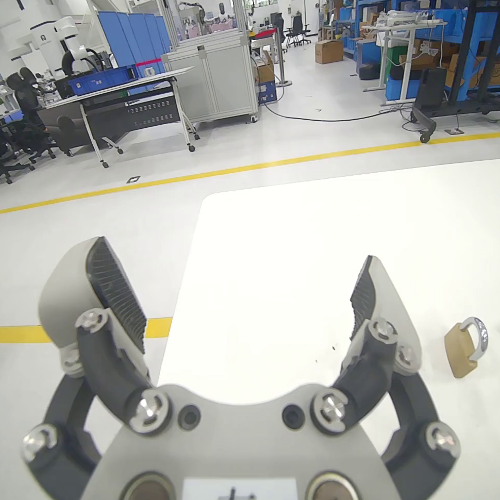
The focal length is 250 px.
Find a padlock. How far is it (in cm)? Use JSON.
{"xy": [464, 348], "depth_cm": 22.3}
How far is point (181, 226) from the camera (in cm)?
170.7
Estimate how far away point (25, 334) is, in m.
1.251
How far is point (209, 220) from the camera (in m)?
0.473
